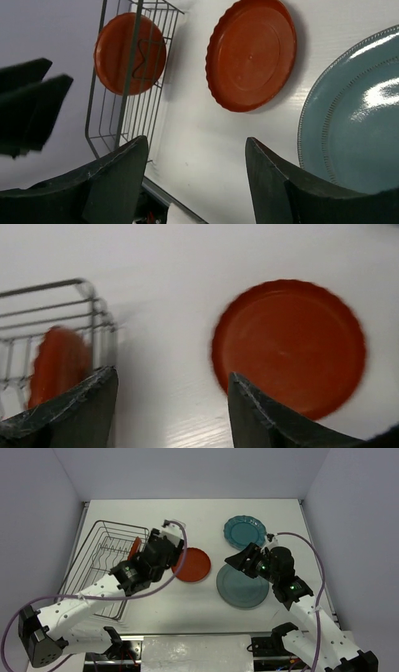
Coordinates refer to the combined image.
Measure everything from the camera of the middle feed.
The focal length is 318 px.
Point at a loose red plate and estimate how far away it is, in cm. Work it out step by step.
Pixel: (289, 347)
Endpoints: (218, 323), (364, 367)
Span in the image = sqrt((364 - 218)^2 + (367 - 323)^2) = 152 px
Real span: about 17.1 cm
Distance = focal length * real span / span in the image = 318 * 17.1 / 152 = 35.8 cm
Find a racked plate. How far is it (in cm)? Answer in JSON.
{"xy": [58, 363], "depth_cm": 28.1}
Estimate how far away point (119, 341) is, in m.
0.443
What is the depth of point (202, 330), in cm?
41.5
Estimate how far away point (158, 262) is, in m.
0.464
